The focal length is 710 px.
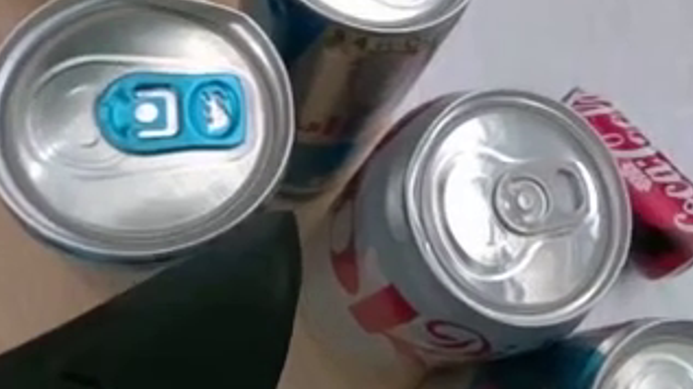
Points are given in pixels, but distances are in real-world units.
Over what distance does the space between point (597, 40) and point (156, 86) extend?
1.432 feet

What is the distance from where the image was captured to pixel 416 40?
0.500 ft

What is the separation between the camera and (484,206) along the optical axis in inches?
5.99

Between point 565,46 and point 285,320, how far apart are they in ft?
1.444

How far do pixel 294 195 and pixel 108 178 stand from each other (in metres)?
0.138

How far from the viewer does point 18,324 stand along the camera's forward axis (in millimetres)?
244

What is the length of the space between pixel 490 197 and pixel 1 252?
0.559ft

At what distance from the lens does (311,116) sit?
188 mm

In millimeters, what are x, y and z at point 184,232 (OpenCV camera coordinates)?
(-27, 6, 128)

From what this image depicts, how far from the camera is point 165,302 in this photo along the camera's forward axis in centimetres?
7.8

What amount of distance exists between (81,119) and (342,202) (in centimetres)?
7.9

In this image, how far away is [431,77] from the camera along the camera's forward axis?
0.462 m

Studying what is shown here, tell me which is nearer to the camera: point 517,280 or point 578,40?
point 517,280

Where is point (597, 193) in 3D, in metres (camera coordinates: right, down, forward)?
(0.059, 0.000, 0.159)

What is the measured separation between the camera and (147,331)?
72 mm

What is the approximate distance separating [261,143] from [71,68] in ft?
0.114

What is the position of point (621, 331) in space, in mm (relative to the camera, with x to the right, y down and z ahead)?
(57, 28, 141)

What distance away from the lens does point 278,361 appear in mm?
101

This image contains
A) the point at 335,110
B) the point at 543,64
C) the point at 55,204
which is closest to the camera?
the point at 55,204

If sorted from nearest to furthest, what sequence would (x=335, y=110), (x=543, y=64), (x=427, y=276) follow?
(x=427, y=276) < (x=335, y=110) < (x=543, y=64)

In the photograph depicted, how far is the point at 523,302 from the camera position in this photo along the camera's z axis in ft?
0.487

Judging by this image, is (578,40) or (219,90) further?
(578,40)

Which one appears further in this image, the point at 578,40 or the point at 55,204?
the point at 578,40
